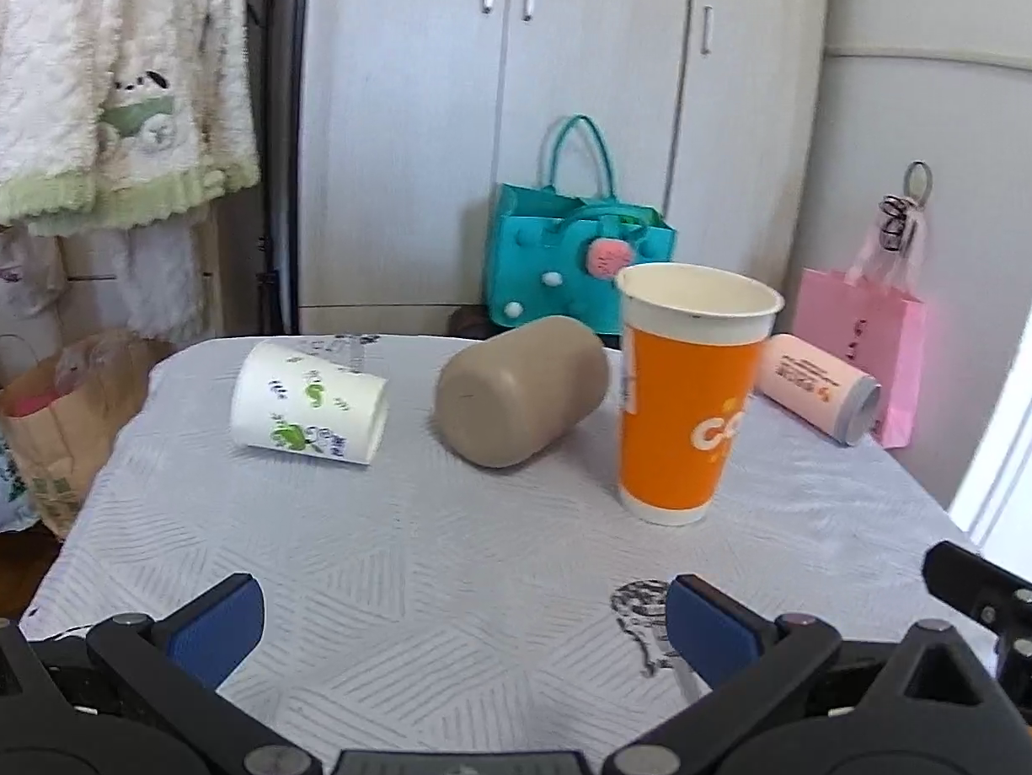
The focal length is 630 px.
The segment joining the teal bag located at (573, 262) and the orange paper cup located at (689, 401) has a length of 68.6 centimeters.
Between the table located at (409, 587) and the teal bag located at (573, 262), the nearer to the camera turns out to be the table.
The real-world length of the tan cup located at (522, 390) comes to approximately 12.3 centimeters.
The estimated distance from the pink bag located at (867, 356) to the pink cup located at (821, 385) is 62.7 centimeters.
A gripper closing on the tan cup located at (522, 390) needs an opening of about 7.4 centimeters.
